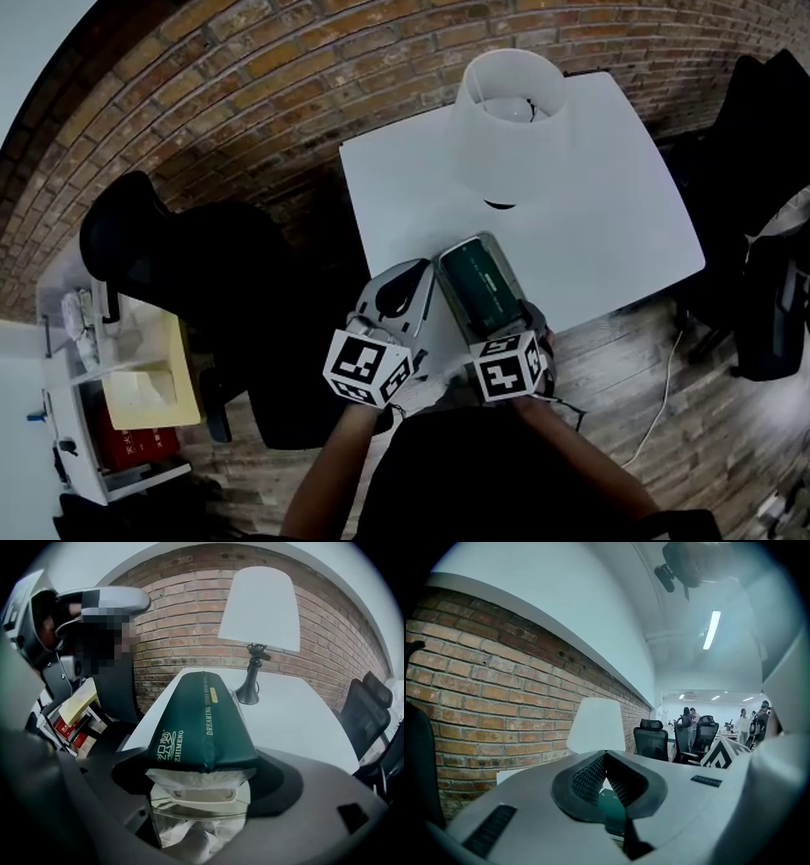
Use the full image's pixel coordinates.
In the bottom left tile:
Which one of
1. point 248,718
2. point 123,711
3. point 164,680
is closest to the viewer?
point 248,718

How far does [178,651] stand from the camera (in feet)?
1.725

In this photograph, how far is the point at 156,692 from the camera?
77.9cm

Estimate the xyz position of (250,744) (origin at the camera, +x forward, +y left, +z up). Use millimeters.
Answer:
(90, -50, -45)

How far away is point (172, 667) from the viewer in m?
0.602

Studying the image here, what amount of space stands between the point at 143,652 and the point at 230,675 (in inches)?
23.09

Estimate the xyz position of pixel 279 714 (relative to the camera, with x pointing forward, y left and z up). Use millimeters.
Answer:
(264, -249, -45)

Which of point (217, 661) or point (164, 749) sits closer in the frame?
point (164, 749)

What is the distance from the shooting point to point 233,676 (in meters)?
0.465

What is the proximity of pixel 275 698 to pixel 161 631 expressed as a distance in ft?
2.187

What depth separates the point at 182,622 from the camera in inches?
16.42

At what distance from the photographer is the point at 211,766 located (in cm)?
7.4

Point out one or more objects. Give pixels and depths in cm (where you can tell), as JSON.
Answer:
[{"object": "white-shaded lamp", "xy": [258, 606]}, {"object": "clear container", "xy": [199, 810]}, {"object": "dark green packet", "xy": [204, 724], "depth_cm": 10.4}]

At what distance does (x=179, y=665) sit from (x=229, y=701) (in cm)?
54.8

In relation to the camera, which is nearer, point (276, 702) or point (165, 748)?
point (165, 748)

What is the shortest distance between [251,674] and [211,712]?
0.759 ft

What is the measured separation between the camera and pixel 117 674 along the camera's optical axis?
0.354 metres

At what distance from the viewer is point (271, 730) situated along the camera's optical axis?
227 mm
